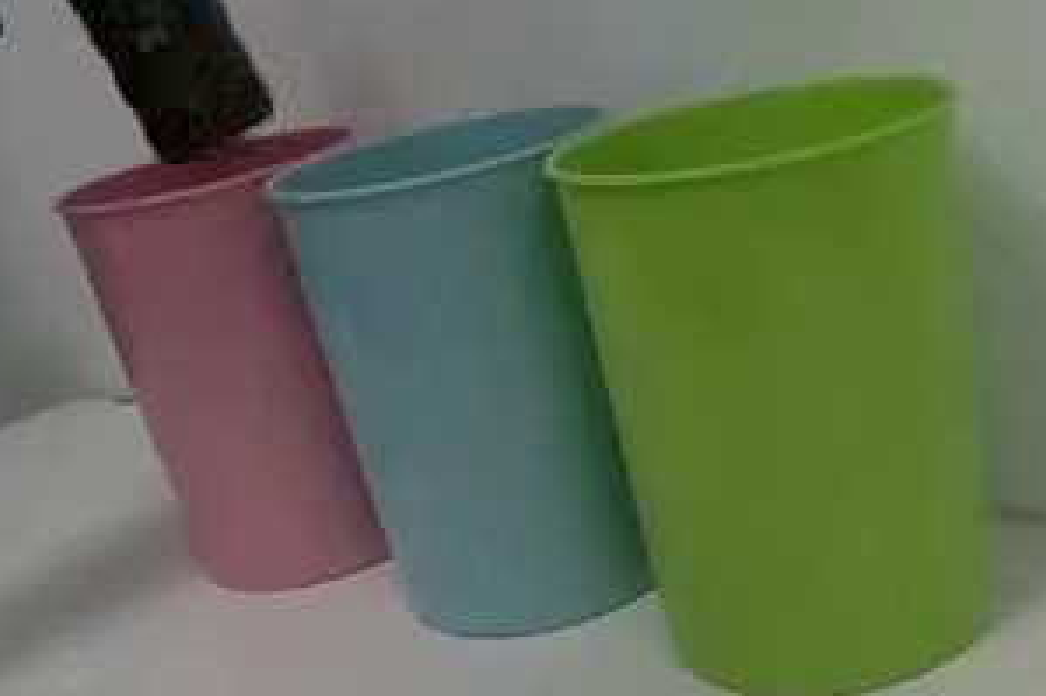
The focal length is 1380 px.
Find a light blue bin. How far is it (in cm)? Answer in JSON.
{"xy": [449, 316], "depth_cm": 55.2}
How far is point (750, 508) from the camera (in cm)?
50.7
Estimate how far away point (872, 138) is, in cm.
44.0
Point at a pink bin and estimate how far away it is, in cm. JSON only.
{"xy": [201, 295], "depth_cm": 63.5}
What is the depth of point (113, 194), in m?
0.74
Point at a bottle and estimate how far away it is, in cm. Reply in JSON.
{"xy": [166, 36], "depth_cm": 63.4}
